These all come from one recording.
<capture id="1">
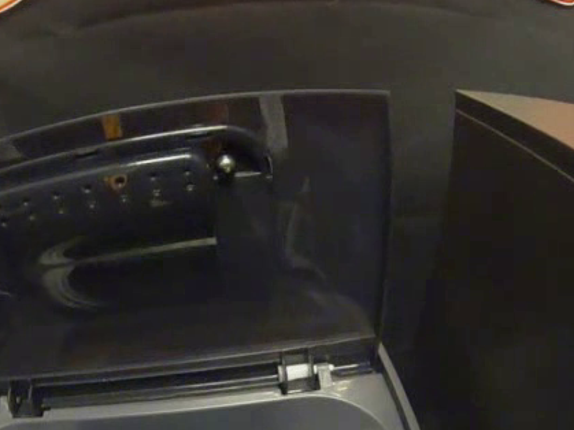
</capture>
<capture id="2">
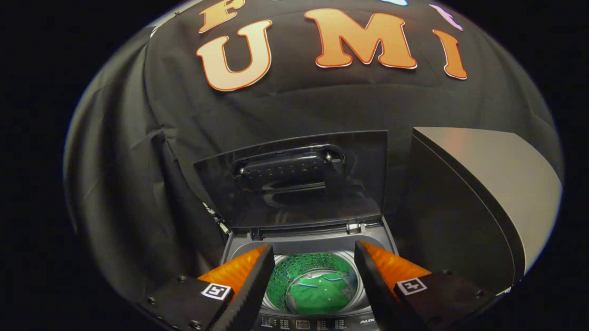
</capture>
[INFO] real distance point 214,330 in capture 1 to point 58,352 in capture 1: 4.7 inches.
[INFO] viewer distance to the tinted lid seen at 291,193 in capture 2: 12.6 inches.
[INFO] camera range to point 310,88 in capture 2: 22.0 inches.
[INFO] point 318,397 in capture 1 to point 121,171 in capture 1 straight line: 8.7 inches.
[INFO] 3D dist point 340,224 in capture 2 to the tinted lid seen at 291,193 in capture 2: 5.1 inches.
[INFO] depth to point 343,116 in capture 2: 23.7 inches.
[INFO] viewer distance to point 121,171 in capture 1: 9.6 inches.
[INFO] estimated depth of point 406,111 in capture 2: 21.3 inches.
